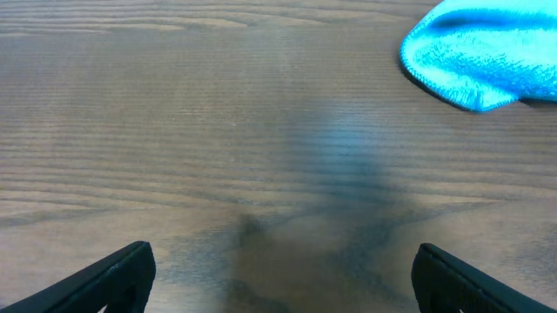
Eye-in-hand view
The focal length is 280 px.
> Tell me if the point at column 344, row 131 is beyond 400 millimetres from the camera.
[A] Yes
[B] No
B
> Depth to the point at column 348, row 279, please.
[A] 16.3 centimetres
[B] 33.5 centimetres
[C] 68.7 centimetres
A
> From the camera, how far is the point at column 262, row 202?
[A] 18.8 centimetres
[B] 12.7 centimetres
A
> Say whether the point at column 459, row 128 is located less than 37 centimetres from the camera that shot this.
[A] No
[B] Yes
B
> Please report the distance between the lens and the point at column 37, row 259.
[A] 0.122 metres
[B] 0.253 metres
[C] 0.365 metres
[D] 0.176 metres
D
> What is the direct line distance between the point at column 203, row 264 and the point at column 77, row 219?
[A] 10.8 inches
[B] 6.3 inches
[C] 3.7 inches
C
